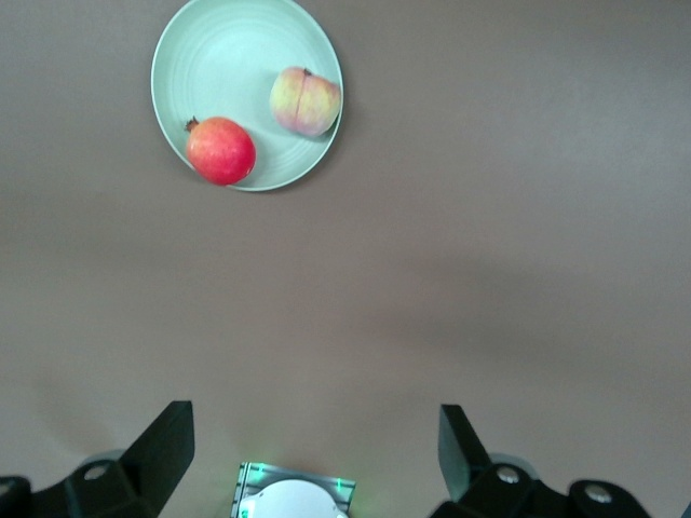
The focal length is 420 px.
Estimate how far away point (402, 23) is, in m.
0.49
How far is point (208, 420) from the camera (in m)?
0.66
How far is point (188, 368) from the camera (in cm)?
63.0
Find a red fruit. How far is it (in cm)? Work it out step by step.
Pixel: (220, 150)
Edge pixels: (186, 151), (256, 151)
Apparent span = 256 - 186 = 70 px
True span ≈ 8.0 cm
Depth = focal length · true span / apparent span = 420 · 8.0 / 70 = 48.0 cm
